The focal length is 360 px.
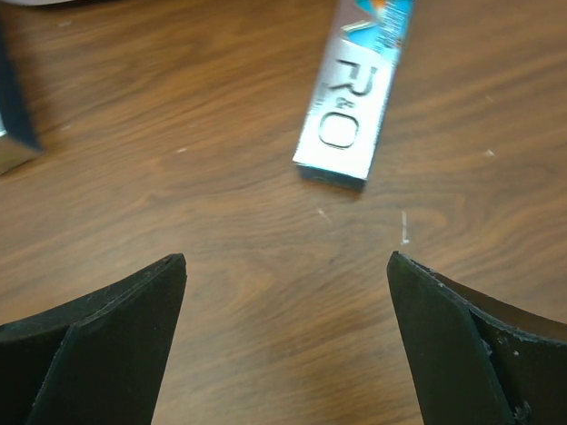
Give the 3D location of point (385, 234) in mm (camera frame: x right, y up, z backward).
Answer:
(73, -16, -255)

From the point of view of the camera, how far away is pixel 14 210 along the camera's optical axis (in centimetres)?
29.4

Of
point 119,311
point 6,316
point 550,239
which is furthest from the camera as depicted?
point 6,316

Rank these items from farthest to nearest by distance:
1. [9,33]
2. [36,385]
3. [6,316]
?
[9,33], [6,316], [36,385]

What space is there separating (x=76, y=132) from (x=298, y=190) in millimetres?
193

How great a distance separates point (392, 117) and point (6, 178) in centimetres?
31.8

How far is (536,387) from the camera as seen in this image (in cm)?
5.9

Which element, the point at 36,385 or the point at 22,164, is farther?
the point at 22,164

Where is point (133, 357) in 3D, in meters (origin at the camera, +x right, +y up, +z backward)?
(-0.043, -0.042, -0.102)

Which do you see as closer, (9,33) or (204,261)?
(204,261)

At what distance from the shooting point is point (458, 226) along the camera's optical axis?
25.0cm

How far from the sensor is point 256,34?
0.961ft

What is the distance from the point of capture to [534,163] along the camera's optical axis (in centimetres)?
25.0

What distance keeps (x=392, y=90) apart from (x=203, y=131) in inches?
5.86

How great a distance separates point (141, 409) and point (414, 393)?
195 millimetres

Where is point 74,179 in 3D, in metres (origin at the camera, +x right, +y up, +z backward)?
(-0.170, 0.027, -0.292)

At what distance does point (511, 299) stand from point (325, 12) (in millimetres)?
257

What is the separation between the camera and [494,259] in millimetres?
244

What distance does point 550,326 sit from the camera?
73mm

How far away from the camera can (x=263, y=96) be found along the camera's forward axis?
0.930 ft

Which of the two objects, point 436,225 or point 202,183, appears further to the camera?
point 202,183

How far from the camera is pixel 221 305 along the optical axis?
0.261 meters

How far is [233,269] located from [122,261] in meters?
0.088
